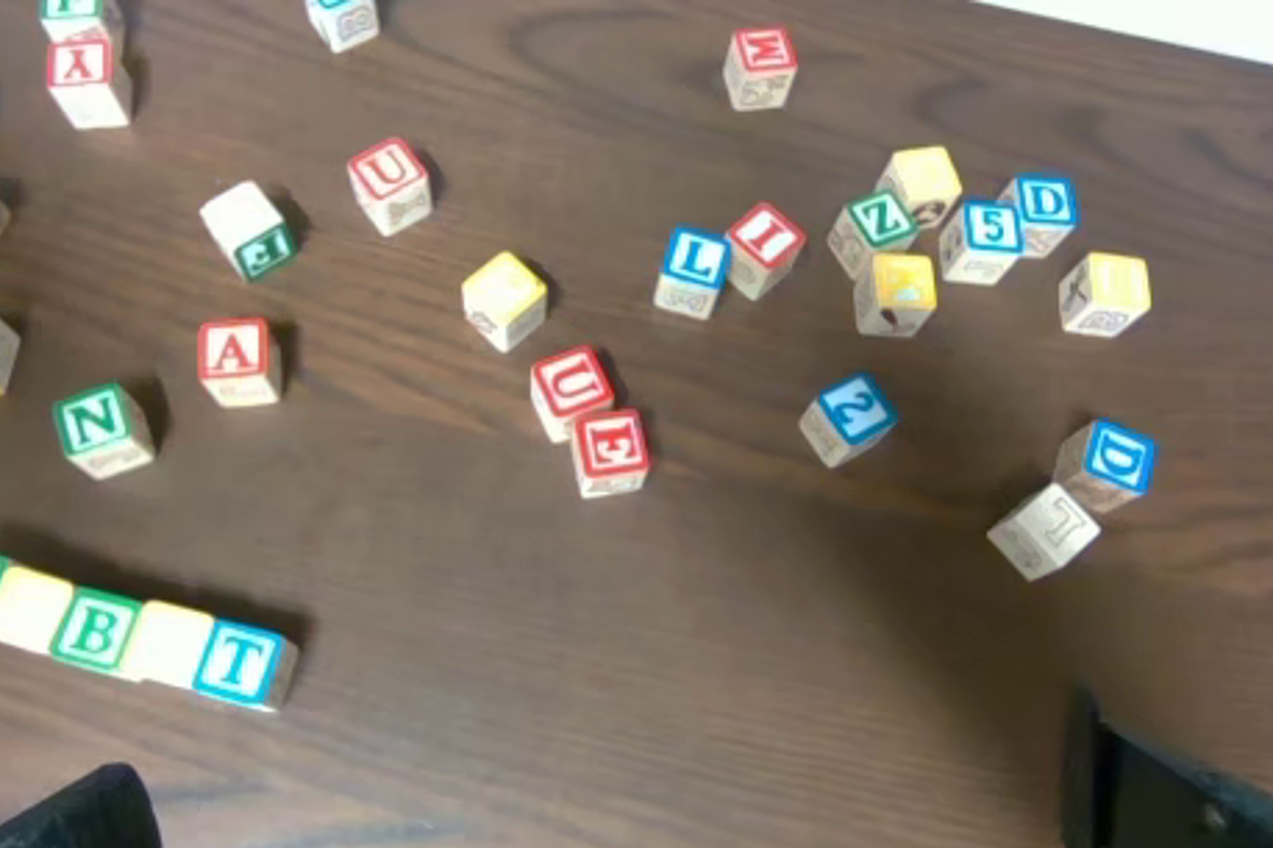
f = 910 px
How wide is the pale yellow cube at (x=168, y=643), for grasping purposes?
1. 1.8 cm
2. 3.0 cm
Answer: 2
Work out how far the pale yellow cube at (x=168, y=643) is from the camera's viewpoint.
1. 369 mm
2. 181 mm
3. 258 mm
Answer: 1
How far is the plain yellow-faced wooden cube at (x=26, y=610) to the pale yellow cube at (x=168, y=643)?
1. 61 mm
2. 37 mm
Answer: 1
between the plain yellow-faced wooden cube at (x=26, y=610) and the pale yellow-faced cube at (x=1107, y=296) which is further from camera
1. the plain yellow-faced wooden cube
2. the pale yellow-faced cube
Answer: 2
